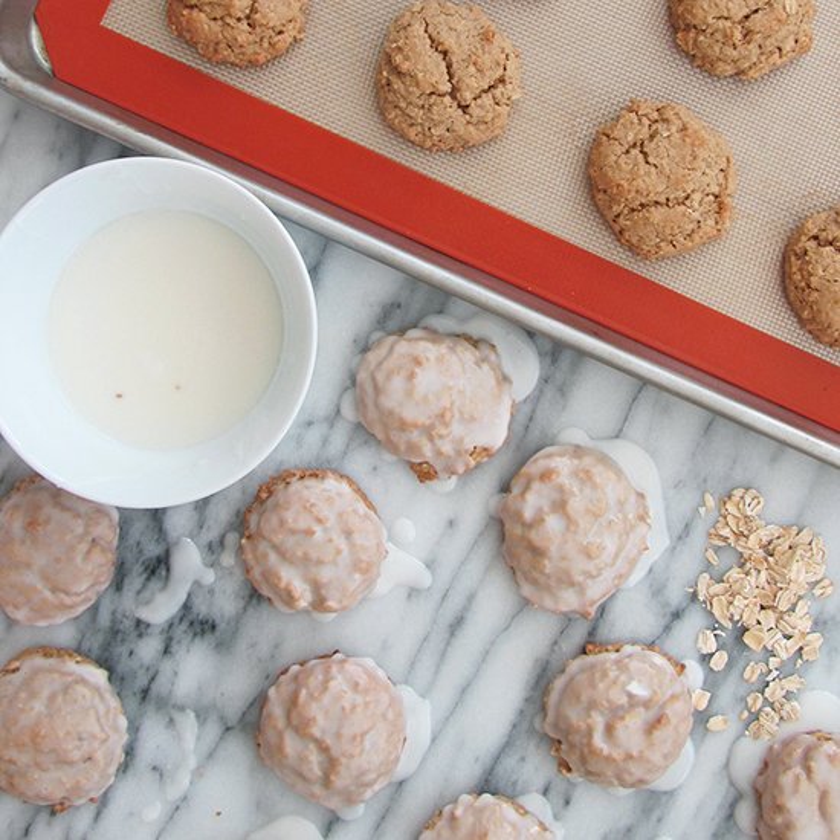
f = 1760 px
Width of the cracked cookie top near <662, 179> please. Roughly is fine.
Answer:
5 centimeters
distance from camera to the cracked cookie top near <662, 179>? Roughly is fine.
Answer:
61 centimeters
